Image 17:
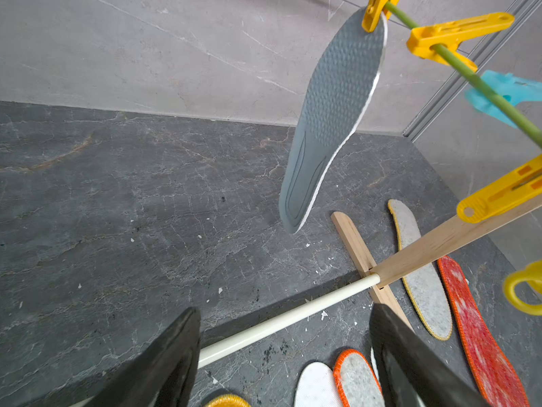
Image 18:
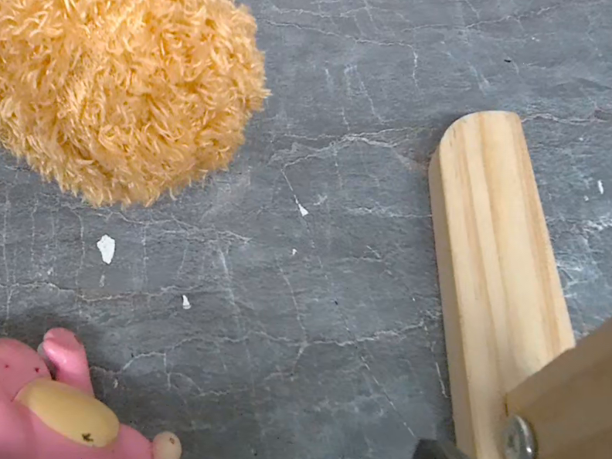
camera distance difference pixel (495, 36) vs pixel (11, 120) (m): 0.14
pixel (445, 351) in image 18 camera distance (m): 0.17
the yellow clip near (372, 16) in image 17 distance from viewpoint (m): 0.16
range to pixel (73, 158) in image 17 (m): 0.31
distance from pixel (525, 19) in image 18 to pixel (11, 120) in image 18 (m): 0.23
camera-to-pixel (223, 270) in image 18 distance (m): 0.18
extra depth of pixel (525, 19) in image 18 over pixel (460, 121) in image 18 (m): 0.06
